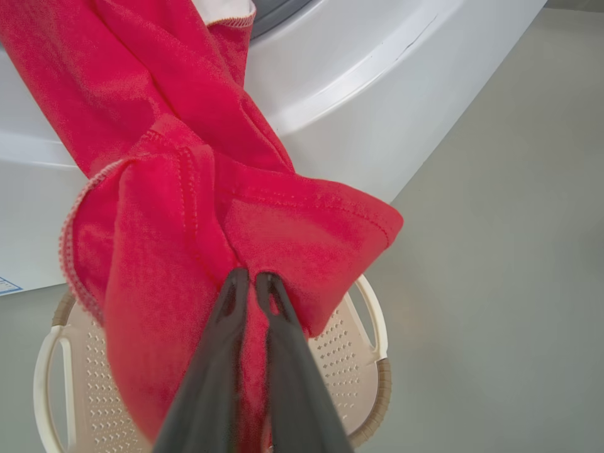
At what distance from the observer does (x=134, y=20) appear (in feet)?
0.391

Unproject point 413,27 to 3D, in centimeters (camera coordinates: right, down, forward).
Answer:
(8.2, -14.7, 23.2)

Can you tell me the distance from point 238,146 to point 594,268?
0.711 metres

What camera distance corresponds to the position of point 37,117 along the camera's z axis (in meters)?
0.191

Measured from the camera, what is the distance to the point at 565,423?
0.445m

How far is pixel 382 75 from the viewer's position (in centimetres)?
25.3

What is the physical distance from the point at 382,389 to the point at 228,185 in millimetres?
243

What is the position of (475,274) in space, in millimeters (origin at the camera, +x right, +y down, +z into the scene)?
(276, 76, 532)

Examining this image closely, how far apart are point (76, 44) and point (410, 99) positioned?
0.867 ft

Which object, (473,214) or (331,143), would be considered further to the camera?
(473,214)

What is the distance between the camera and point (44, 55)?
11.9 centimetres

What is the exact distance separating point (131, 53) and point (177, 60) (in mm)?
22

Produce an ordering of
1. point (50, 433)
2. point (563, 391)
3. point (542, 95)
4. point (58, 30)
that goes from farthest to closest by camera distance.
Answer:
point (542, 95), point (563, 391), point (50, 433), point (58, 30)

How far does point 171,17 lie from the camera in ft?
0.417

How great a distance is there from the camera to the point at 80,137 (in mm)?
135

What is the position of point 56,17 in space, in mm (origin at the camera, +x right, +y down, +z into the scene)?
(-102, -88, 111)

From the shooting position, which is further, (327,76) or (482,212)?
(482,212)

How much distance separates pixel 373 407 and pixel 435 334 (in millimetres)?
226

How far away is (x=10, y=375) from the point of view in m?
0.318

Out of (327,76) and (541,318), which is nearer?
(327,76)

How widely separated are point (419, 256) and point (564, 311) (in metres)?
0.244

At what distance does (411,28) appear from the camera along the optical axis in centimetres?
23.3

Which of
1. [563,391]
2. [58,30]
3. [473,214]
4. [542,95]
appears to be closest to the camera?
[58,30]
